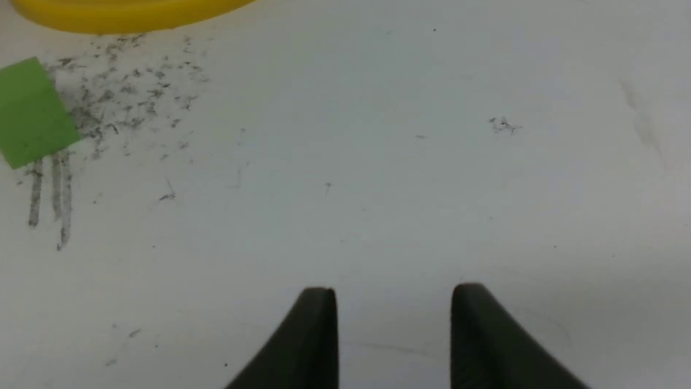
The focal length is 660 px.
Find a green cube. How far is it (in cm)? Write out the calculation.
Location: (16, 99)
Endpoints: (0, 69), (44, 156)
Apparent size = √((44 − 0)² + (156 − 69)²) = 97 px
Actual size ≈ 4.7 cm
Depth = focal length × actual size / apparent size = 660 × 4.7 / 97 = 32.0 cm
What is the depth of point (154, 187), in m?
0.306
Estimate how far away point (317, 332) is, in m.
0.097
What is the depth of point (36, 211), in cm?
30.1
